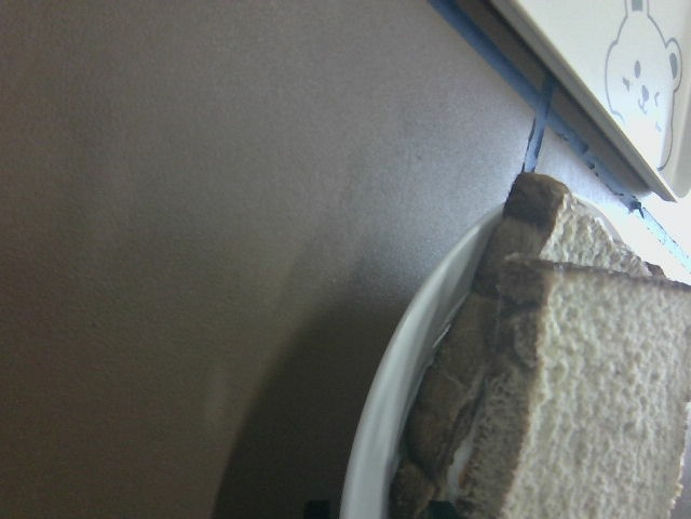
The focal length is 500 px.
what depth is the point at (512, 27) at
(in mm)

The range from the camera to the point at (512, 27) is 209 mm.

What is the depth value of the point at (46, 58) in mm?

The point at (46, 58) lies at roughly 108 mm from the camera.

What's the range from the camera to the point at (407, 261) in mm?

Relative to the camera, the point at (407, 261) sits at a depth of 183 mm.

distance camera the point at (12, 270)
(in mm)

The camera sees the point at (12, 270) at a depth of 106 mm.

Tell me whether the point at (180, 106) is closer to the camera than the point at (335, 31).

yes

